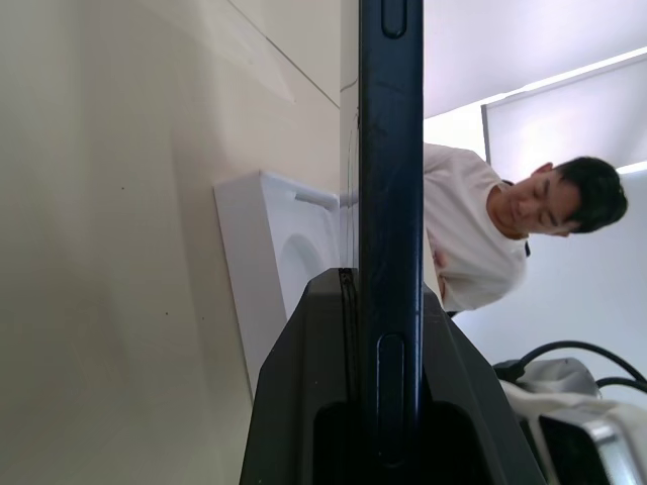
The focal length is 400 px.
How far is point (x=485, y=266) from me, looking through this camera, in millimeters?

952

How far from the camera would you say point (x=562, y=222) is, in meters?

0.928

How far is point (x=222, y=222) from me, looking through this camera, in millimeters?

181

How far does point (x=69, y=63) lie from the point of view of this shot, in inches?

5.1

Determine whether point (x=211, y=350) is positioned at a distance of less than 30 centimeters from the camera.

Yep

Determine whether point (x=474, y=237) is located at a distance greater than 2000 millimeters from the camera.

Nope

